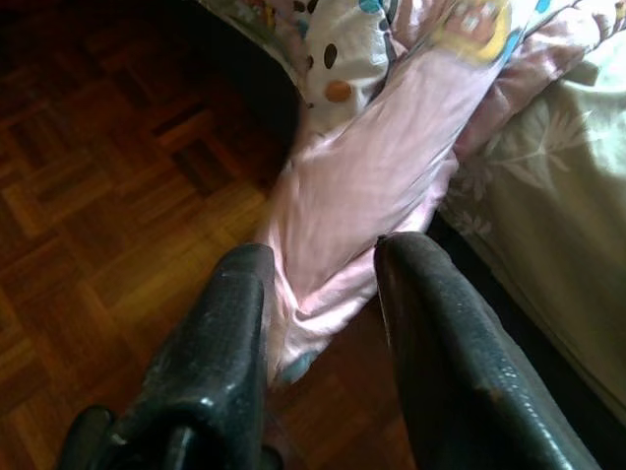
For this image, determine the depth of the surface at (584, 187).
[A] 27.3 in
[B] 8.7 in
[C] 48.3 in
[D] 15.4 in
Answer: D
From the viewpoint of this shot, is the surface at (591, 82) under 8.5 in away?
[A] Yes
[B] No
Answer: B
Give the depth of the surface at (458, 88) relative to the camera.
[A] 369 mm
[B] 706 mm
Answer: A
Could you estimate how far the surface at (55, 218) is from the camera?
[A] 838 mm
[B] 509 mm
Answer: A
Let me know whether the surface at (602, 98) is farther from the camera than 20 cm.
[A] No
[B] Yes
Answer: B
